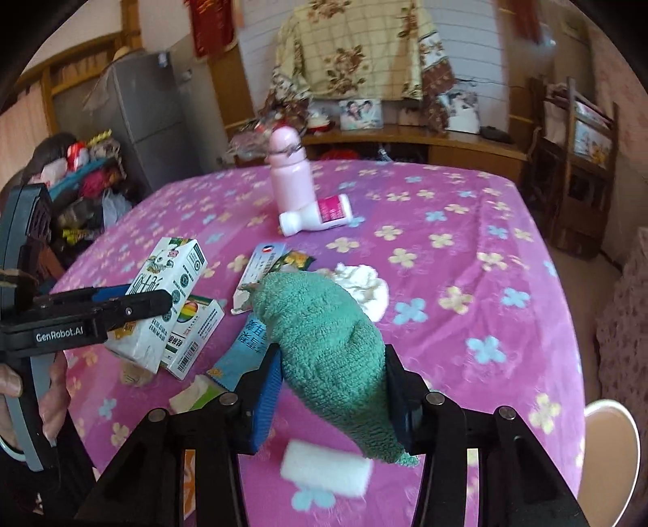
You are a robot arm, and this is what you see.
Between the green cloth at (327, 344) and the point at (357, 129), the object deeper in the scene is the point at (357, 129).
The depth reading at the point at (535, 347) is 19.1 centimetres.
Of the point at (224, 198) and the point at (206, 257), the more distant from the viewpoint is the point at (224, 198).
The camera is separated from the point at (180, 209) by 64.2 centimetres.
